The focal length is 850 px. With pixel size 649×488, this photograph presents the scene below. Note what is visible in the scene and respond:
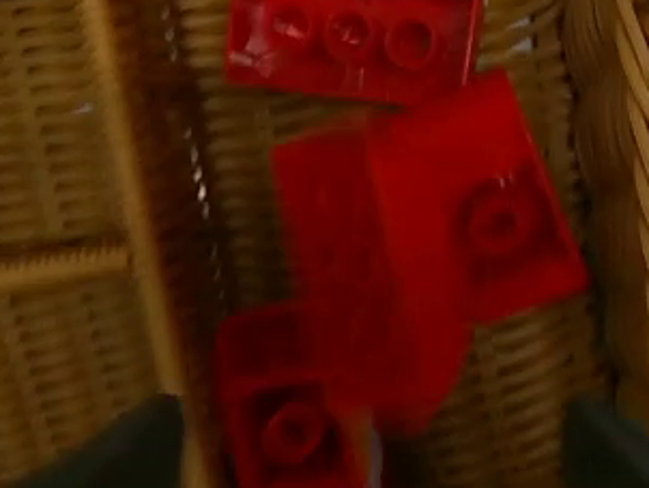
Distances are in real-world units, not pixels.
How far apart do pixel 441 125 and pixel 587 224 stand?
5.5cm

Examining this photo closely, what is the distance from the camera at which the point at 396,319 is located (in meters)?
0.205

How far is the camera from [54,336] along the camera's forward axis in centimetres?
27.7

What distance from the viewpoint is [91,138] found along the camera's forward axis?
0.266 metres

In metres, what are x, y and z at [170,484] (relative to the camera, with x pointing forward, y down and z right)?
(0.141, 0.040, -0.026)

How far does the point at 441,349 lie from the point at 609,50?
8.1cm

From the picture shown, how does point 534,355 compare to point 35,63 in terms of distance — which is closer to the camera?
point 534,355

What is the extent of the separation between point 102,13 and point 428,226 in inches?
3.58

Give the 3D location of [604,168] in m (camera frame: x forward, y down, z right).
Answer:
(0.205, -0.019, 0.069)

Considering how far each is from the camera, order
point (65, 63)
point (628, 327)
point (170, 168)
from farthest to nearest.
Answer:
1. point (65, 63)
2. point (170, 168)
3. point (628, 327)

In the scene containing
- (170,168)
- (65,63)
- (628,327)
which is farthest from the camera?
(65,63)

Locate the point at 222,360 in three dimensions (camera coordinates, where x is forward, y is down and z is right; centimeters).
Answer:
(22.0, 3.0, -2.6)

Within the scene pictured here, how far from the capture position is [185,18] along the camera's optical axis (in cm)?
25.1

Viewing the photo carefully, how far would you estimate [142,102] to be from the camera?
0.699 feet

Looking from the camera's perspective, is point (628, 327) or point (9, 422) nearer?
point (628, 327)

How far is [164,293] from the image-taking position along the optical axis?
207 millimetres

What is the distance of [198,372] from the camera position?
0.215 m

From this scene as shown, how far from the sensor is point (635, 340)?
19.8 centimetres

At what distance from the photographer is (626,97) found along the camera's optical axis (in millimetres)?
180

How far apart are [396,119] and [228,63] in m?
0.050

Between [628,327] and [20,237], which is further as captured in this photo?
[20,237]

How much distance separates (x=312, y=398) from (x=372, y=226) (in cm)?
4.8
